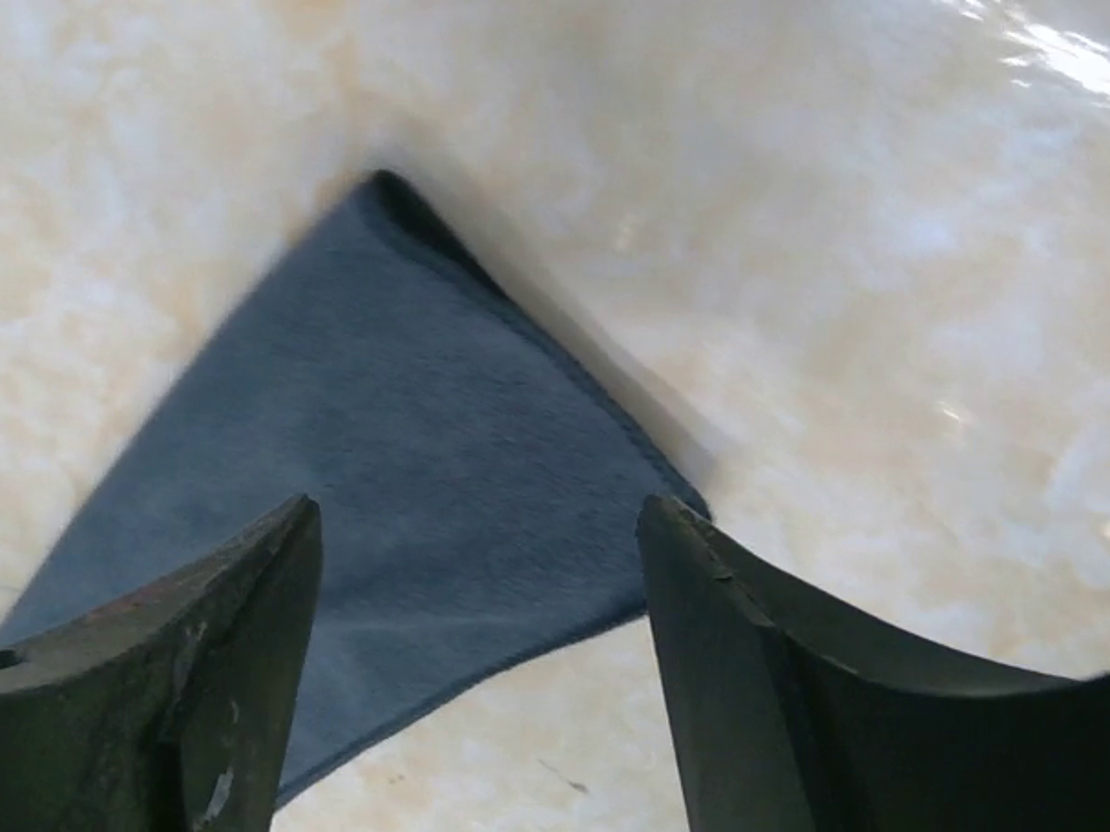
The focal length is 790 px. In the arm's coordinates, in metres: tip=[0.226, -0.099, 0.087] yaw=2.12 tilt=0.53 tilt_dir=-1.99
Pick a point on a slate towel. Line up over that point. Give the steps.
Slate towel: at (378, 393)
Spot straight below the gripper: (574, 367)
Offset right in the image ≈ -0.055 m
Offset up in the image ≈ -0.013 m
Image right, in the arm's axes = (cos(yaw), sin(yaw)) = (cos(2.12), sin(2.12)) = (-0.522, 0.853)
Image up, in the arm's axes = (-sin(yaw), cos(yaw)) = (-0.853, -0.522)
Move = offset right * image right + offset up * image up = -0.055 * (-0.522, 0.853) + (-0.013) * (-0.853, -0.522) = (0.040, -0.040) m
Target = tip + move = (0.226, -0.099) + (0.040, -0.040) = (0.266, -0.139) m
Distance to move = sqrt(0.040^2 + (-0.040)^2) = 0.057 m
Lined up before moving (within 0.02 m)? 0.057 >= 0.02, so no
